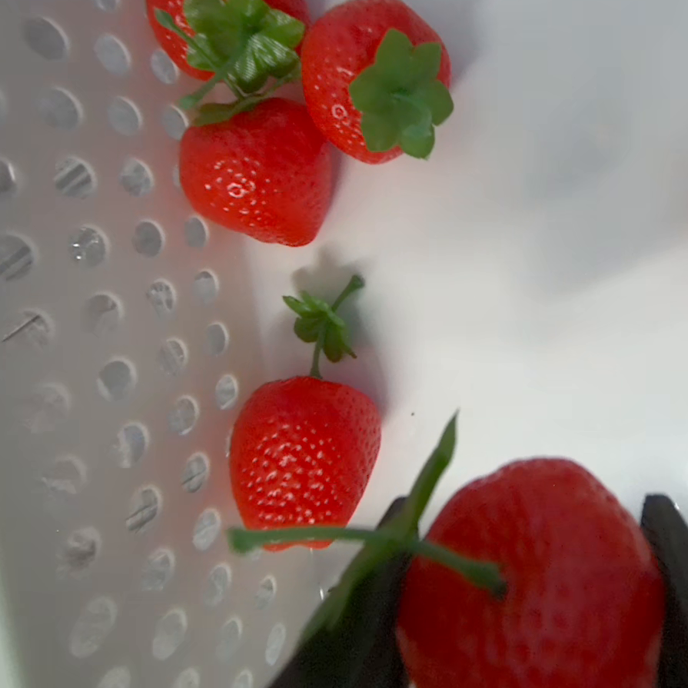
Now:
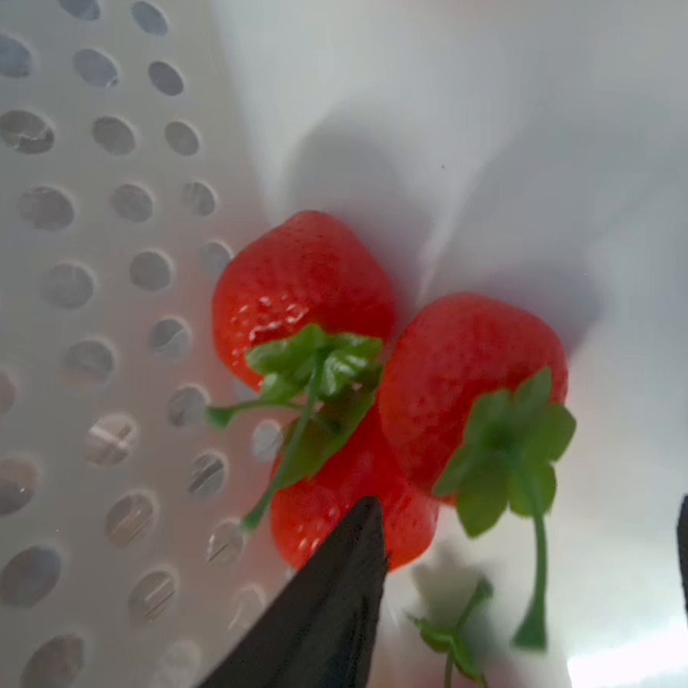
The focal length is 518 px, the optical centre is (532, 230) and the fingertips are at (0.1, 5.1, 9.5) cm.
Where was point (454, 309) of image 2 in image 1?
[368, 0]
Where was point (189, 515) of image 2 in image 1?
[109, 149]
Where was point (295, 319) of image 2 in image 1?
out of view
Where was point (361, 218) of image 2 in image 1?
out of view
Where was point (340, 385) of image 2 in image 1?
[257, 73]
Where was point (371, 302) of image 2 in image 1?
[293, 5]
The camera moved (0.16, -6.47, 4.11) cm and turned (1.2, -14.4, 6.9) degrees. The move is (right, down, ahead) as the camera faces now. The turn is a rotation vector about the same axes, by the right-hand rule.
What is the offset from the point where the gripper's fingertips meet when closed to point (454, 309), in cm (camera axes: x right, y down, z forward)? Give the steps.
In image 1: (368, 0)
Lens distortion: small, but non-square pixels can throw off triangulation
Estimated depth ≈ 10.4 cm
Right of the camera = (x - centre x) · depth / focal length = (454 - 532) · 10.4 / 518 = -1.6 cm
Down from the camera = (y - centre y) · depth / focal length = (309 - 230) · 10.4 / 518 = 1.6 cm
From the fingertips = (right, down, depth) - fingertips = (-1.6, 1.6, 10.4) - (0.1, 5.1, 9.5) = (-1.7, -3.5, 0.9) cm
Between the fingers? no
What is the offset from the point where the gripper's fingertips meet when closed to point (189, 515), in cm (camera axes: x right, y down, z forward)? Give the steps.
In image 1: (109, 149)
Lens distortion: small, but non-square pixels can throw off triangulation
Estimated depth ≈ 10.9 cm
Right of the camera ≈ -7.2 cm
Down from the camera ≈ 5.6 cm
From the fingertips = (right, down, depth) - fingertips = (-7.2, 5.6, 10.9) - (0.1, 5.1, 9.5) = (-7.3, 0.5, 1.4) cm
Between the fingers? no
